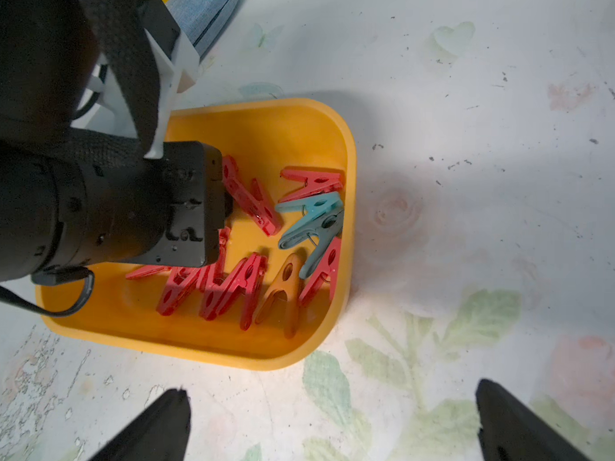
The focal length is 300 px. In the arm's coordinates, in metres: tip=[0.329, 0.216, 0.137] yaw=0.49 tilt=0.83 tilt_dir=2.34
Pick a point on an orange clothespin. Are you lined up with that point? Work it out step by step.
Orange clothespin: at (283, 294)
Going straight down, the gripper lands at: (377, 365)
Offset right in the picture ≈ -0.069 m
Offset up in the picture ≈ 0.046 m
Picture right, in the arm's axes = (cos(yaw), sin(yaw)) = (cos(0.49), sin(0.49)) = (0.882, 0.471)
Picture up, in the arm's axes = (-sin(yaw), cos(yaw)) = (-0.471, 0.882)
Move = offset right * picture right + offset up * picture up = -0.069 * (0.882, 0.471) + 0.046 * (-0.471, 0.882) = (-0.083, 0.008) m
Target = tip + move = (0.329, 0.216) + (-0.083, 0.008) = (0.246, 0.224) m
Distance to move = sqrt((-0.083)^2 + 0.008^2) = 0.083 m
Lined up (within 0.02 m)? 0.083 >= 0.02, so no
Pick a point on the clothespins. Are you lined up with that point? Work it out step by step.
Clothespins: at (235, 287)
Going straight down, the gripper lands at: (377, 365)
Offset right in the picture ≈ -0.110 m
Offset up in the picture ≈ 0.052 m
Picture right, in the arm's axes = (cos(yaw), sin(yaw)) = (cos(0.49), sin(0.49)) = (0.882, 0.471)
Picture up, in the arm's axes = (-sin(yaw), cos(yaw)) = (-0.471, 0.882)
Move = offset right * picture right + offset up * picture up = -0.110 * (0.882, 0.471) + 0.052 * (-0.471, 0.882) = (-0.122, -0.006) m
Target = tip + move = (0.329, 0.216) + (-0.122, -0.006) = (0.207, 0.210) m
Distance to move = sqrt((-0.122)^2 + (-0.006)^2) = 0.122 m
Lined up (within 0.02 m)? 0.122 >= 0.02, so no
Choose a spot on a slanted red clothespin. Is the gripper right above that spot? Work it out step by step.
Slanted red clothespin: at (252, 202)
Going straight down, the gripper lands at: (377, 365)
Offset right in the picture ≈ -0.093 m
Offset up in the picture ≈ 0.114 m
Picture right, in the arm's axes = (cos(yaw), sin(yaw)) = (cos(0.49), sin(0.49)) = (0.882, 0.471)
Picture up, in the arm's axes = (-sin(yaw), cos(yaw)) = (-0.471, 0.882)
Move = offset right * picture right + offset up * picture up = -0.093 * (0.882, 0.471) + 0.114 * (-0.471, 0.882) = (-0.136, 0.057) m
Target = tip + move = (0.329, 0.216) + (-0.136, 0.057) = (0.193, 0.273) m
Distance to move = sqrt((-0.136)^2 + 0.057^2) = 0.147 m
Lined up (within 0.02 m)? 0.147 >= 0.02, so no
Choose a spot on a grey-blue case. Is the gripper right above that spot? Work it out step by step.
Grey-blue case: at (203, 7)
Going straight down, the gripper lands at: (377, 365)
Offset right in the picture ≈ -0.166 m
Offset up in the picture ≈ 0.329 m
Picture right, in the arm's axes = (cos(yaw), sin(yaw)) = (cos(0.49), sin(0.49)) = (0.882, 0.471)
Picture up, in the arm's axes = (-sin(yaw), cos(yaw)) = (-0.471, 0.882)
Move = offset right * picture right + offset up * picture up = -0.166 * (0.882, 0.471) + 0.329 * (-0.471, 0.882) = (-0.301, 0.212) m
Target = tip + move = (0.329, 0.216) + (-0.301, 0.212) = (0.028, 0.428) m
Distance to move = sqrt((-0.301)^2 + 0.212^2) = 0.368 m
Lined up (within 0.02 m)? 0.368 >= 0.02, so no
